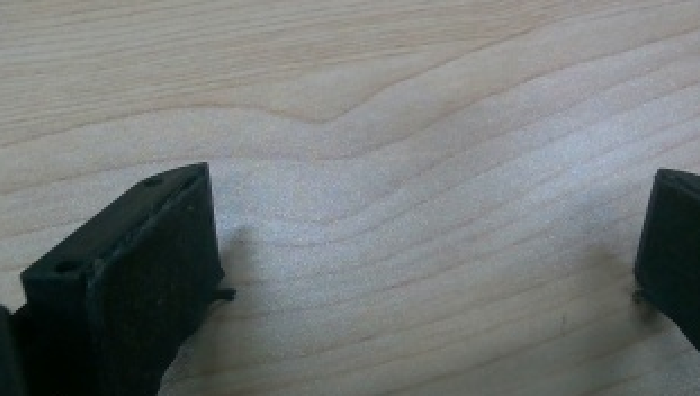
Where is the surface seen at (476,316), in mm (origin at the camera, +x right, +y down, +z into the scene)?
(25, 24, 98)

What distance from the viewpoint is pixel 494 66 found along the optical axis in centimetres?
12.2

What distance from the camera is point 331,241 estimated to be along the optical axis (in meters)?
0.106

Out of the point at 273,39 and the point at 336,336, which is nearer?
the point at 336,336

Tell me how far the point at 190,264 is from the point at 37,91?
0.080 metres

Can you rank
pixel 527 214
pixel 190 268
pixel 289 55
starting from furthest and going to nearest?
1. pixel 289 55
2. pixel 527 214
3. pixel 190 268

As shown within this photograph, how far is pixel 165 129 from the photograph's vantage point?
4.73 inches

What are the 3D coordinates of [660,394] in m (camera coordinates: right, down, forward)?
(0.058, 0.037, 0.089)

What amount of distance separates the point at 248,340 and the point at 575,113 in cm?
9.0

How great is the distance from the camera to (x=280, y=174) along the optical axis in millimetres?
113

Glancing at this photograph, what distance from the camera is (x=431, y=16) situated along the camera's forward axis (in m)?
0.129

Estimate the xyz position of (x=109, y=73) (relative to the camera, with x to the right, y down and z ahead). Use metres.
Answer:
(-0.062, -0.032, 0.128)

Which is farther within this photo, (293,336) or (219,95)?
(219,95)

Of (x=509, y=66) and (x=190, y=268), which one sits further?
(x=509, y=66)

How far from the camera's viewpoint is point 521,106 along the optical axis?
0.381ft

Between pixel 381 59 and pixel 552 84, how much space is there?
0.143ft

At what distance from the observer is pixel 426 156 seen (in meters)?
0.112

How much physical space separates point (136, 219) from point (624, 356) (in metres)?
0.090

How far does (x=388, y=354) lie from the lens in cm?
9.6

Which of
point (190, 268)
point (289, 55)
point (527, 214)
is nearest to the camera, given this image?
point (190, 268)

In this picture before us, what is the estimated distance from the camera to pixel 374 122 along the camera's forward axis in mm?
117

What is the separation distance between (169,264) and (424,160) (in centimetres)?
6.0

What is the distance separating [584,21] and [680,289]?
0.080 metres
